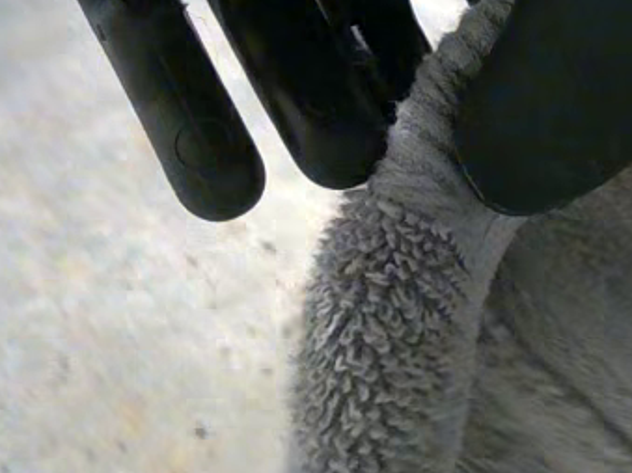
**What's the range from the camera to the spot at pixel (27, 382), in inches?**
Roughly 27.6 in

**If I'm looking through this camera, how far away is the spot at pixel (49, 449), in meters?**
Roughly 0.658 m

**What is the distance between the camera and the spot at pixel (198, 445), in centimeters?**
Roughly 62.2 cm

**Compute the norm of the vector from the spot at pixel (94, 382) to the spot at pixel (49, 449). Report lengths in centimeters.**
Roughly 6.2 cm

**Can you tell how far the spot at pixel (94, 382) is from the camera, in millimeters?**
Roughly 683 mm

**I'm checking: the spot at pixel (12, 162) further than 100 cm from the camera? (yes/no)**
No

